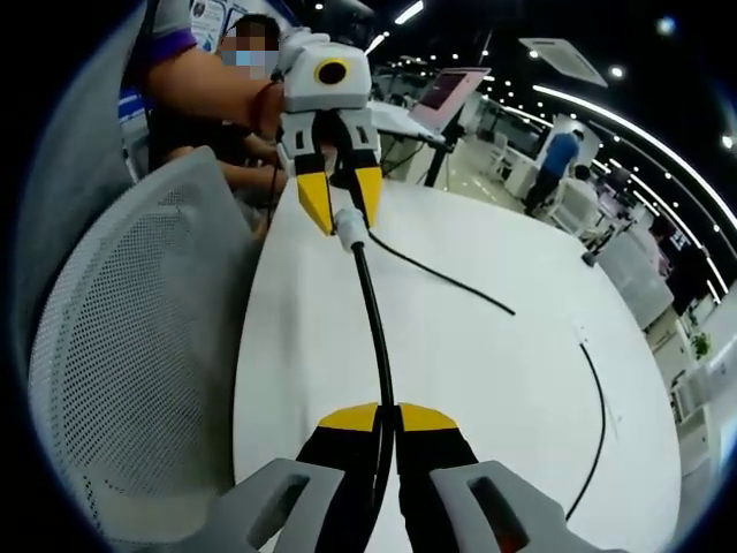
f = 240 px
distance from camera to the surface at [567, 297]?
The depth is 46.2 centimetres.
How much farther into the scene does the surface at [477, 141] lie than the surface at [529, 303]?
Roughly 419.9 centimetres.
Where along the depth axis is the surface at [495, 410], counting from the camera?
24.1 centimetres or so.
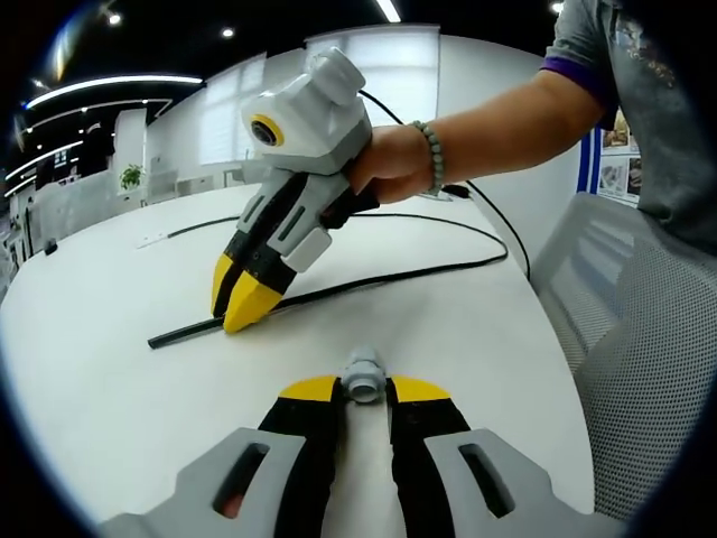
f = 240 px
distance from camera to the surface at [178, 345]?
The depth is 13.1 centimetres.
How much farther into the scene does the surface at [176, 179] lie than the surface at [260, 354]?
Roughly 221.7 centimetres.
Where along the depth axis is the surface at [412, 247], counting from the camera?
37.3 centimetres or so.
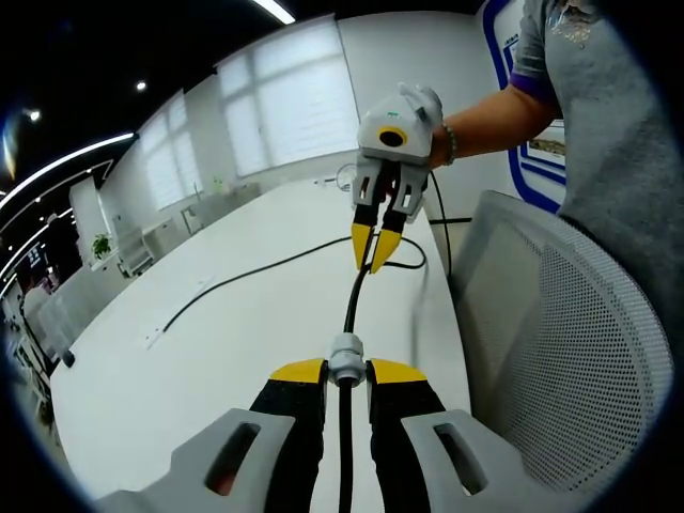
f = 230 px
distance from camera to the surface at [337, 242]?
The depth is 61.0 centimetres.
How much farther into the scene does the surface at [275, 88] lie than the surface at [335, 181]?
Roughly 55.4 centimetres.
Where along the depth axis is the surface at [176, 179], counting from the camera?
308.5 centimetres or so.
